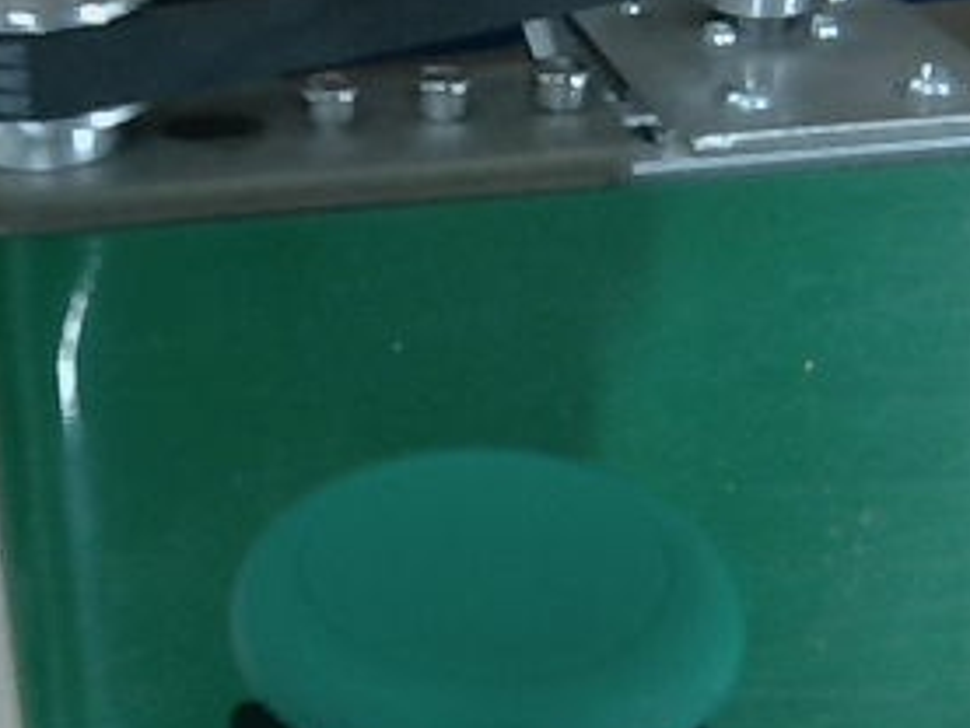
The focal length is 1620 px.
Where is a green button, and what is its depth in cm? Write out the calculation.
Location: (492, 624)
Endpoints: (232, 630), (740, 630)
Apparent size = 740 - 232 = 508 px
Real size ≈ 4.3 cm
Depth = focal length × real size / apparent size = 1620 × 4.3 / 508 = 13.7 cm
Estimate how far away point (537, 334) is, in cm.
20.4
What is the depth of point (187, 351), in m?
0.196
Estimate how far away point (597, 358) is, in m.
0.207
